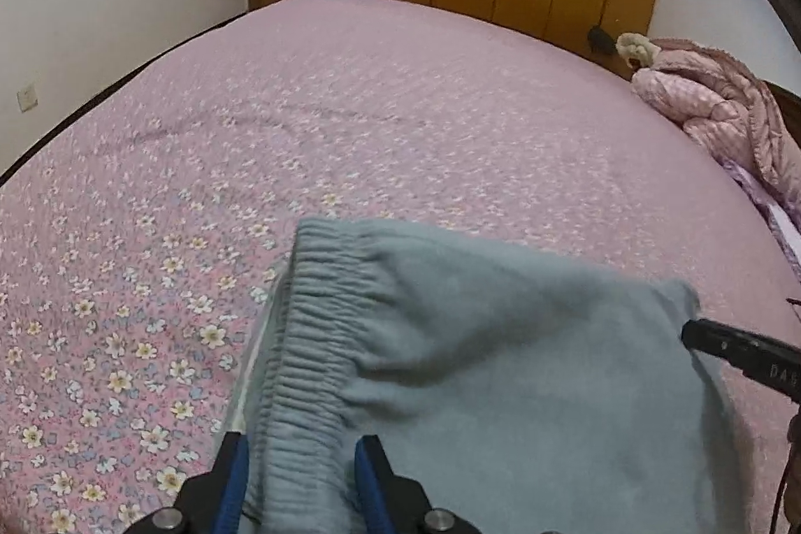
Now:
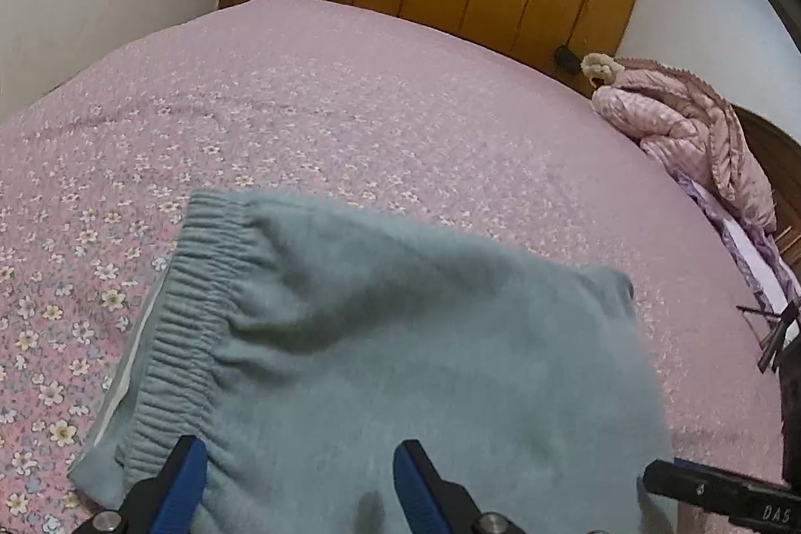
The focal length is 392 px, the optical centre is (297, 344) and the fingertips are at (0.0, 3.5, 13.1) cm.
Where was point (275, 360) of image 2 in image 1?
[398, 398]
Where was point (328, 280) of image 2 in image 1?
[449, 315]
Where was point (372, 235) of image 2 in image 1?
[487, 266]
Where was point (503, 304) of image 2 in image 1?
[597, 328]
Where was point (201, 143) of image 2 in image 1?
[278, 157]
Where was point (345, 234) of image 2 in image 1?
[463, 266]
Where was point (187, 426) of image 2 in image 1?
[322, 467]
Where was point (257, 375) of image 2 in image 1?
[382, 413]
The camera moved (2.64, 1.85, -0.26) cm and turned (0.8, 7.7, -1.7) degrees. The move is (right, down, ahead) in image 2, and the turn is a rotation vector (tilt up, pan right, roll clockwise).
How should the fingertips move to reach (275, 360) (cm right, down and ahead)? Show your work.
Match in image 1: (398, 398)
Lens distortion: small
Without the rotation = (398, 398) rotated by (-0.8, -7.7, 1.7) degrees = (342, 404)
Disparity in x = 342 - 275 = 67 px
Pixels from centre = 342 - 297 = 45 px
Depth = (focal length * move right - pixels from centre * move ahead) / disparity = (392 * 2.64 - 45 * (-0.26)) / 67 = (1034.88 - (-11.7)) / 67 = 1046.58 / 67 = 15.6 cm
Right of the camera = (x - centre x) * depth / focal length = (275 - 297) * 15.6 / 392 = -0.9 cm
Down from the camera = (y - centre y) * depth / focal length = (360 - 344) * 15.6 / 392 = 0.6 cm
Offset = (right, down, depth) - fingertips = (-0.9, 0.6, 15.6) - (0.0, 3.5, 13.1) = (-0.9, -2.9, 2.5) cm
Would closing now pinch that exact spot? no
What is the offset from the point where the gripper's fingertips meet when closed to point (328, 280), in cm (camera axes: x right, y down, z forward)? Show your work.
Match in image 1: (449, 315)
Lens distortion: too large to triangulate
Depth ≈ 15.3 cm
Right of the camera = (x - centre x) * depth / focal length = (328 - 297) * 15.3 / 392 = 1.2 cm
Down from the camera = (y - centre y) * depth / focal length = (280 - 344) * 15.3 / 392 = -2.5 cm
Offset = (right, down, depth) - fingertips = (1.2, -2.5, 15.3) - (0.0, 3.5, 13.1) = (1.2, -6.0, 2.2) cm
Would closing now pinch that exact spot? no
